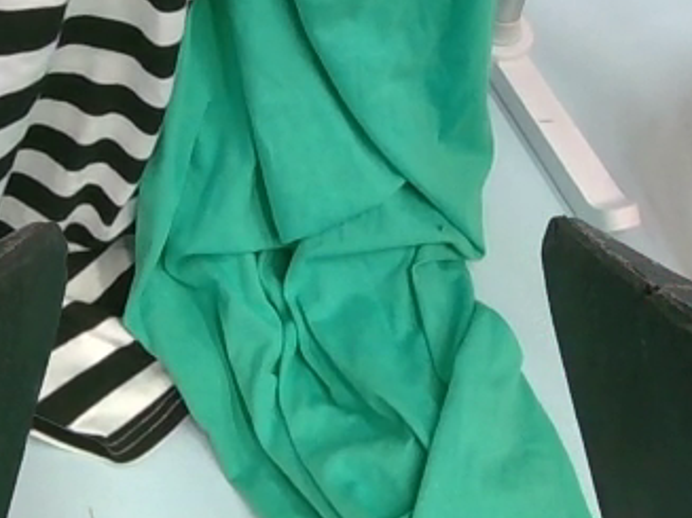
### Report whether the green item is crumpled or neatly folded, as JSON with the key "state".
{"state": "crumpled"}

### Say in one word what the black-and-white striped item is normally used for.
Clothing

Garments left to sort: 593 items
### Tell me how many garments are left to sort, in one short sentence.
There are 593 items left to sort.

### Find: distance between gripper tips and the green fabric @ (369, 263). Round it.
about 33 centimeters

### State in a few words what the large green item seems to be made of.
Soft woven or knitted fabric

